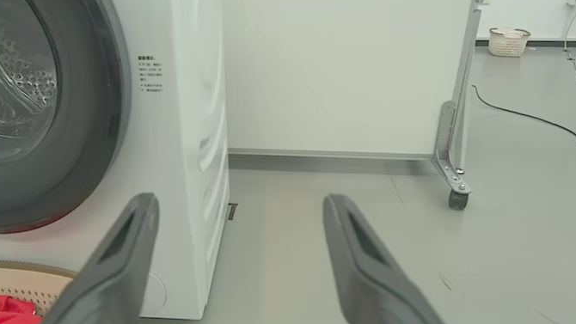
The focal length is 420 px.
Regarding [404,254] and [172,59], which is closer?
[172,59]

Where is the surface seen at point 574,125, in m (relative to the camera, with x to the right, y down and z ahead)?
(0.966, -0.127, 1.583)

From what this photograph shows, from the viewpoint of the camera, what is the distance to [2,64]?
1.530ft

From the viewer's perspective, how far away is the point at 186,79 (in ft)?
1.634

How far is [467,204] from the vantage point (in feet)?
3.353

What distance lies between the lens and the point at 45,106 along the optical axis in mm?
485

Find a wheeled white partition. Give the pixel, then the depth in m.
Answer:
[361, 5], 0.953 m

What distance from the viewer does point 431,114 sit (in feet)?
3.552

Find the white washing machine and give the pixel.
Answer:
[191, 74]

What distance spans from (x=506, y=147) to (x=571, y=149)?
0.188 meters

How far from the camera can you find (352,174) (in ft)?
3.865

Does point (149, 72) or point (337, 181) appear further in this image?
point (337, 181)

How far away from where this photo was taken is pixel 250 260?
2.687 ft

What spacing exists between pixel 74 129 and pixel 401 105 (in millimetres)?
806

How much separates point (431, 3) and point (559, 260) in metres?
0.572

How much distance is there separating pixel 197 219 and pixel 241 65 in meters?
0.538

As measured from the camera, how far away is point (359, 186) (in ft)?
3.661

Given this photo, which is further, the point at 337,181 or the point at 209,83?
the point at 337,181

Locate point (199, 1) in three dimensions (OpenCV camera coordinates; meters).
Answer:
(-0.122, -0.217, 0.557)
